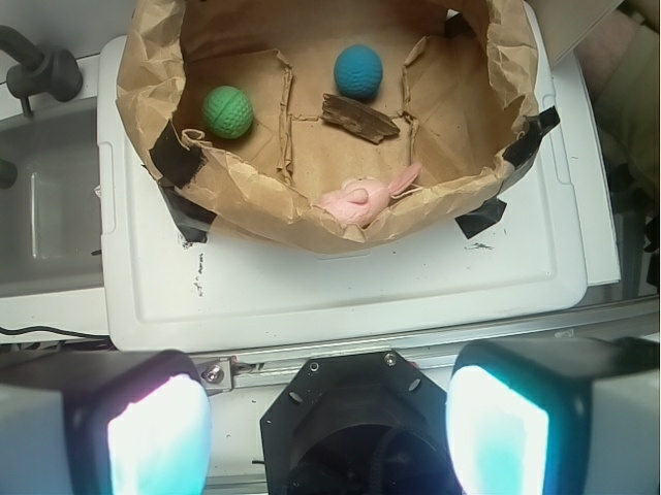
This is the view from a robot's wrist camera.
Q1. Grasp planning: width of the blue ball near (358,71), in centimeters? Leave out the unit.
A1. 3.9

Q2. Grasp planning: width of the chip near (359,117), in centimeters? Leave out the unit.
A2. 2.5

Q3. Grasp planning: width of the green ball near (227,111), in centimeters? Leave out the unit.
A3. 3.8

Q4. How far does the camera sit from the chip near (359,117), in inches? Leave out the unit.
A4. 11.1

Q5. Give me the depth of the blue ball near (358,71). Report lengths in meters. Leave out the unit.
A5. 0.262

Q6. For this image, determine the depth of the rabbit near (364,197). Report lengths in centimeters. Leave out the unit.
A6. 24.9

